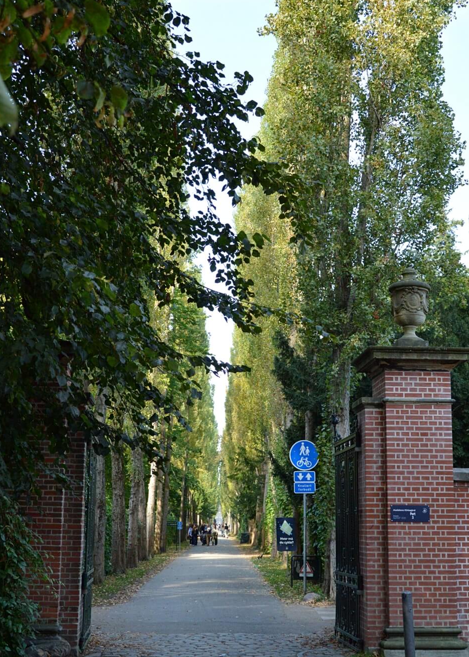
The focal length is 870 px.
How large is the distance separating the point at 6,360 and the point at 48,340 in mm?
461

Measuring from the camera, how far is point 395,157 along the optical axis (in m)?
19.6

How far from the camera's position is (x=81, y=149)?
832 centimetres

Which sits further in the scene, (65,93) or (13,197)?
(65,93)

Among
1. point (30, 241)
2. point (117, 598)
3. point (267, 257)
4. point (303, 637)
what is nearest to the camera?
point (30, 241)

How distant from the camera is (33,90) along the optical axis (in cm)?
691

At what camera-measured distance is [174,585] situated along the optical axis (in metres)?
23.0

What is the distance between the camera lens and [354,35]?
19540mm

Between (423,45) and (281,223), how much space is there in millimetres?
12574

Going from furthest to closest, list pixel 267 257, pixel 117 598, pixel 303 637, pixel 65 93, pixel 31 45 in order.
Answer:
1. pixel 267 257
2. pixel 117 598
3. pixel 303 637
4. pixel 65 93
5. pixel 31 45

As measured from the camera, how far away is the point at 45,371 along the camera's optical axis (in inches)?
235

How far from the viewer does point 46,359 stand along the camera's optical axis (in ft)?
19.1

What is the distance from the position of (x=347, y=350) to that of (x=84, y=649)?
30.1 feet

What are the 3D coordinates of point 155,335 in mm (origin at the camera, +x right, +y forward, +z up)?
(-687, 7519, -63)

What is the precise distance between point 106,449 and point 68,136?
292 centimetres

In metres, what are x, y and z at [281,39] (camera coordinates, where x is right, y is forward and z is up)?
(1.10, 20.40, 6.79)

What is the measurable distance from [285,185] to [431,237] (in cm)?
1222

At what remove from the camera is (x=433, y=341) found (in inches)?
1034

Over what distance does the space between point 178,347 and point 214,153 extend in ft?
72.5

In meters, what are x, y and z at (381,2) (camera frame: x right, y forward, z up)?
(3.31, 19.52, 7.30)

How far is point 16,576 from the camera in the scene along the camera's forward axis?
7.36 metres

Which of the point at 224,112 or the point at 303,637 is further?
the point at 303,637
